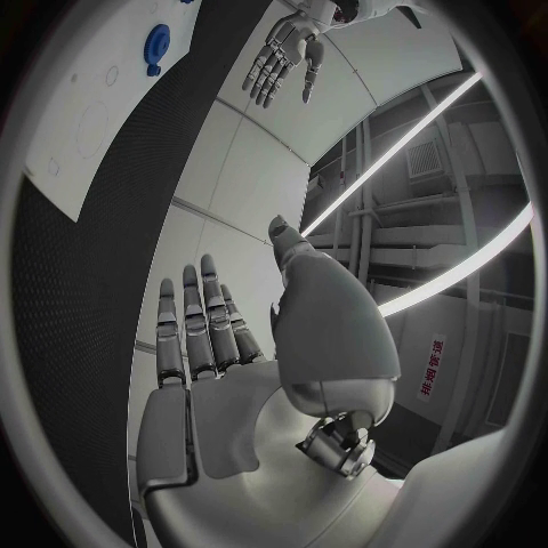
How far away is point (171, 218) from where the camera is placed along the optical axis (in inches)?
40.55

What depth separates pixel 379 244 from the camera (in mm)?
2092

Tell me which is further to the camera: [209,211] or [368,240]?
[368,240]

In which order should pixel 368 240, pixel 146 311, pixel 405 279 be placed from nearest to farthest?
pixel 146 311 < pixel 405 279 < pixel 368 240

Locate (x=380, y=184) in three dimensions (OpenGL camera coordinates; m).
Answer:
(2.182, 1.393, -2.384)

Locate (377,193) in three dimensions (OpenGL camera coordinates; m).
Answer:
(2.114, 1.248, -2.452)

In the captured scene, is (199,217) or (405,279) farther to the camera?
(405,279)

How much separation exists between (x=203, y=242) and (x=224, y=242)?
0.172 meters

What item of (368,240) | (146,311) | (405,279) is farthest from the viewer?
(368,240)

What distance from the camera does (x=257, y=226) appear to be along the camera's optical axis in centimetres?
135.2

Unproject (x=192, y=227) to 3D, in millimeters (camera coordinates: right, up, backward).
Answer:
(-625, 285, -1116)

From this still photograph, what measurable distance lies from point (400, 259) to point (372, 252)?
488 mm

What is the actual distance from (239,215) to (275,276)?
57.2 cm

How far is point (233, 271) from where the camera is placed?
4.244ft

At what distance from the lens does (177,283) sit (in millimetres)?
1075

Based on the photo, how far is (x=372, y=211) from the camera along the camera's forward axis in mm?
2107

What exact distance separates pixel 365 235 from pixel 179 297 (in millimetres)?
2598

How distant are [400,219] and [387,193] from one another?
51.8 centimetres

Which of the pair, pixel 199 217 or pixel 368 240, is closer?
pixel 199 217

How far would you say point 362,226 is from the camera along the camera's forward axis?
92.36 inches

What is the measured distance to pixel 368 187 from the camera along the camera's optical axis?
2.251m

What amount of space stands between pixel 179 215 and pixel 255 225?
649mm

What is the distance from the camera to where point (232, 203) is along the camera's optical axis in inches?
48.43
